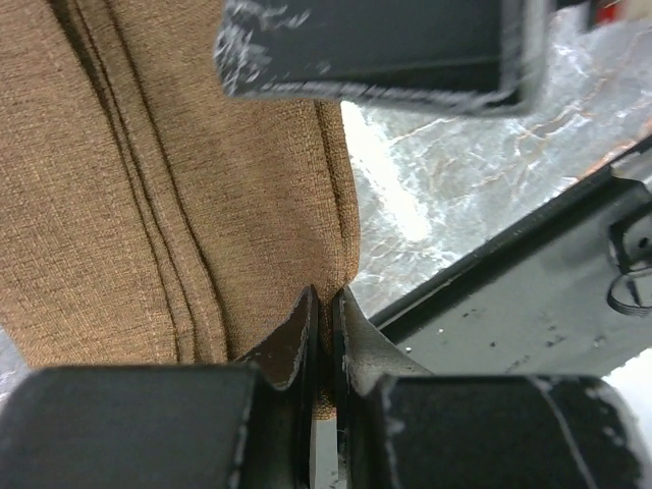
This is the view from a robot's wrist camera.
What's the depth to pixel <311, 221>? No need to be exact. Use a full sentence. Pixel <311, 221> lies at roughly 14cm from the camera.
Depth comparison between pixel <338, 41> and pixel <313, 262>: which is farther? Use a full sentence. Between pixel <338, 41> and pixel <313, 262>, the one lying at greater depth is pixel <313, 262>.
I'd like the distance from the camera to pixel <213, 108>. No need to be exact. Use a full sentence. In camera coordinates, pixel <213, 108> has a depth of 14cm.
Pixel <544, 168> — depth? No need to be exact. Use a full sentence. In camera coordinates, pixel <544, 168> has a depth of 19cm.
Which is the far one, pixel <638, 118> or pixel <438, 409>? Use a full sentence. From the camera's viewpoint, the farther of pixel <638, 118> and pixel <438, 409> is pixel <638, 118>.
